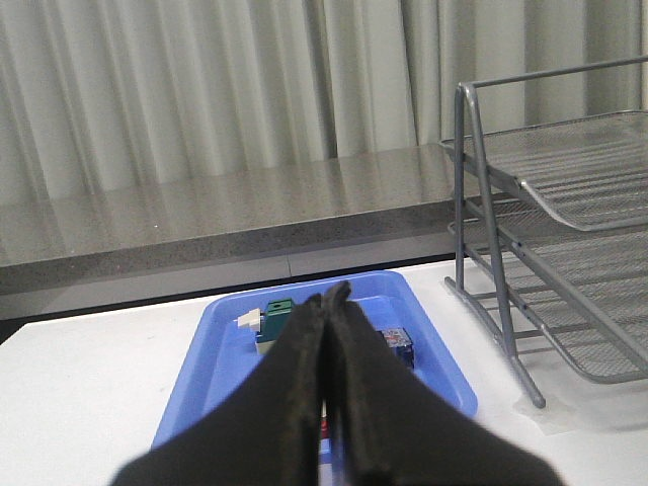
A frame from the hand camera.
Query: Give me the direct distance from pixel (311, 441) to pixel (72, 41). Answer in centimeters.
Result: The distance separating pixel (311, 441) and pixel (72, 41) is roughly 135.3 centimeters.
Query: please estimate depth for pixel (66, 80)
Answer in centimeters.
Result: The camera is separated from pixel (66, 80) by 124.2 centimeters.
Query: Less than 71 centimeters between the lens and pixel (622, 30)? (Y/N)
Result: N
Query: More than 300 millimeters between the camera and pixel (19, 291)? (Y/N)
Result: Y
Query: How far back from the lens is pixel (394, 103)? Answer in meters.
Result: The camera is separated from pixel (394, 103) by 1.265 meters.
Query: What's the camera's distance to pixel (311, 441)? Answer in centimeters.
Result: The z-distance from the camera to pixel (311, 441) is 7.5 centimeters.
